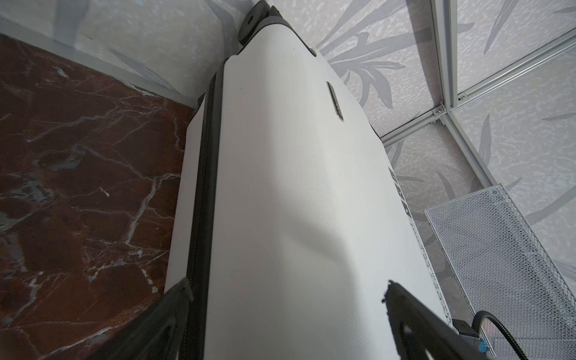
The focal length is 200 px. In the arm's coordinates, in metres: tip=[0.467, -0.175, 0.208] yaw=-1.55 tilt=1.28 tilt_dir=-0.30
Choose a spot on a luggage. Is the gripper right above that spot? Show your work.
Luggage: at (295, 236)
Where the gripper would land: (141, 329)
Gap right in the image ~ 0.012 m
Gap up in the image ~ 0.032 m
Image right, in the arm's axes = (cos(yaw), sin(yaw)) = (cos(-1.55), sin(-1.55)) = (0.021, -1.000)
Image up, in the arm's axes = (-sin(yaw), cos(yaw)) = (1.000, 0.021)
Move = gap right * image right + gap up * image up = 0.012 * (0.021, -1.000) + 0.032 * (1.000, 0.021) = (0.032, -0.011) m
New position = tip + move = (0.467, -0.175) + (0.032, -0.011) = (0.499, -0.186) m
Distance to move = sqrt(0.032**2 + (-0.011)**2) = 0.034 m
Lined up (within 0.02 m)? 0.034 >= 0.02, so no
